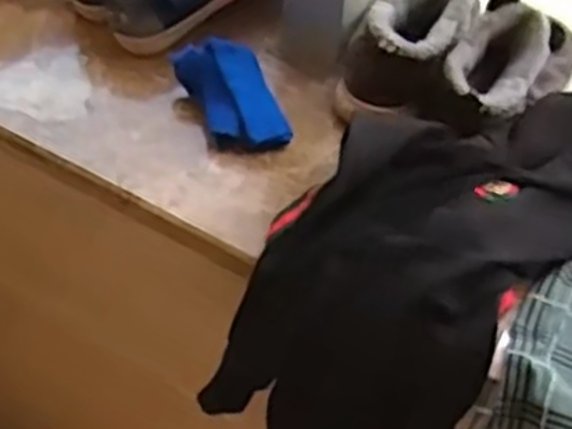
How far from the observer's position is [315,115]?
849 millimetres

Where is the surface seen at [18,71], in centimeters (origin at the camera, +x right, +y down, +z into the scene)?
(-28.3, -15.1, 90.6)

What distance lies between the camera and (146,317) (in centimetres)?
179.1

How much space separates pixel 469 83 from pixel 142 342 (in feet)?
3.845

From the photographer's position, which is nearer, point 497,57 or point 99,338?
point 497,57

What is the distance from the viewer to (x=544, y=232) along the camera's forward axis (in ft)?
2.392

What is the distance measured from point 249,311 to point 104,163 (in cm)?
20.7

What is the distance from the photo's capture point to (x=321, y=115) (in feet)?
2.773

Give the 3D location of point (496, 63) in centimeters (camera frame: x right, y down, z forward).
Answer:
(18.5, -13.3, 79.0)

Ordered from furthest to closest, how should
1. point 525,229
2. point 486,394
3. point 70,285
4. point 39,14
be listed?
point 70,285, point 39,14, point 525,229, point 486,394

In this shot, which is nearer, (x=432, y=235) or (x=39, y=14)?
(x=432, y=235)

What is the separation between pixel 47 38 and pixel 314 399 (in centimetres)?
52.8

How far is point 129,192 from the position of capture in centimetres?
76.7

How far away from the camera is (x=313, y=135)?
830mm

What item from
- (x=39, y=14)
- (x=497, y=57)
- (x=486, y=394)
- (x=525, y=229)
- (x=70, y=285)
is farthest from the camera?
(x=70, y=285)

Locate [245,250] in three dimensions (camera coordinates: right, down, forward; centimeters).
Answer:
(-3.5, 3.1, 73.4)

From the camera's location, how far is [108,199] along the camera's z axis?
78.4 cm

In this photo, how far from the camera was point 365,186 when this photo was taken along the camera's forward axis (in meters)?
0.732

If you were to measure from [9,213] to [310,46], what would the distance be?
1058mm

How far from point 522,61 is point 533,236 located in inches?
6.66

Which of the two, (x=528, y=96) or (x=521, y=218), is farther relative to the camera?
(x=528, y=96)

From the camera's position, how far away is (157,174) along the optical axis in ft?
2.598

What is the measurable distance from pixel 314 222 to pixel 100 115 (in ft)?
0.929
